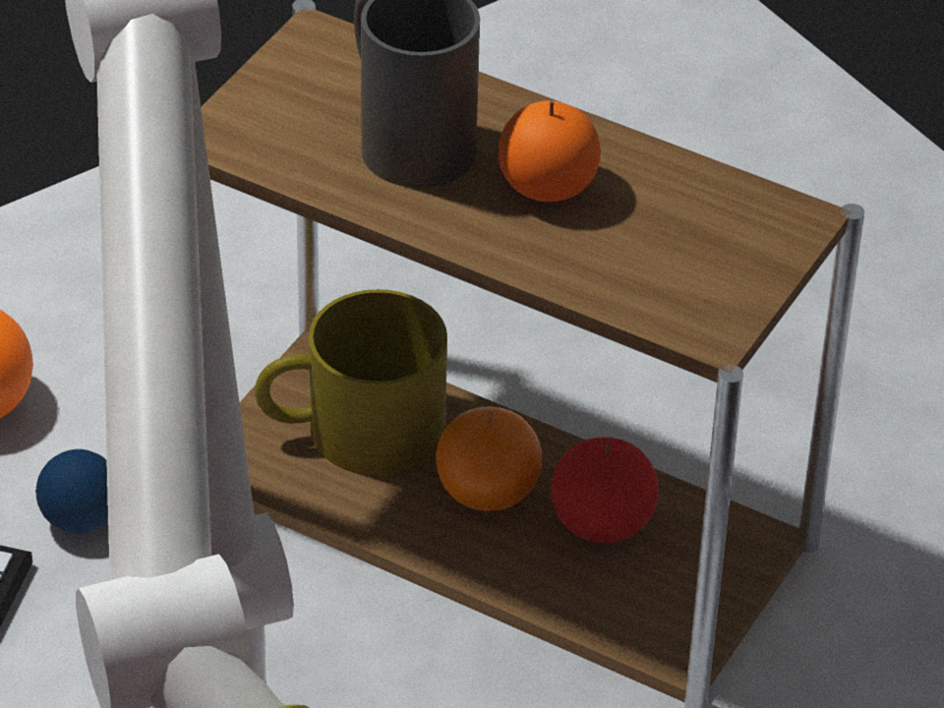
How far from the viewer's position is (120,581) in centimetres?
155.3

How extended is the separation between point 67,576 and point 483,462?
10.93 inches

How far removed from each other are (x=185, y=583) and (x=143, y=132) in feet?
0.847

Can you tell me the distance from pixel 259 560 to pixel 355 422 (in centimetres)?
28.8

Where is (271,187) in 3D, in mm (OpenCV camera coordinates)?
(-119, -99, 1963)

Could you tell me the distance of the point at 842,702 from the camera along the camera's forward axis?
2060 mm

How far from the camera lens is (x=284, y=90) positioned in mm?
2029

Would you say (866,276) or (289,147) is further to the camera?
(866,276)

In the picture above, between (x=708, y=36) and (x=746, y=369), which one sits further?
(x=708, y=36)

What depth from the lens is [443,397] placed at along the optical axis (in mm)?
2177

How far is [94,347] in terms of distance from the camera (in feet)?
7.475

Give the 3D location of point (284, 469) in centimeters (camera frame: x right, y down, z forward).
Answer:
(-12.4, 7.6, 218.1)

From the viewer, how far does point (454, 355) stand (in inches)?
89.79

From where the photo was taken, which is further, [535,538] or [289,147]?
[535,538]

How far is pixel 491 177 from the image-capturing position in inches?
77.73

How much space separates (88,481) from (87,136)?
1.838 m

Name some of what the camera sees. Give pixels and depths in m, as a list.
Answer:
- mug [370, 409]: 2.137 m

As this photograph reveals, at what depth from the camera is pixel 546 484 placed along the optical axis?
2177 millimetres
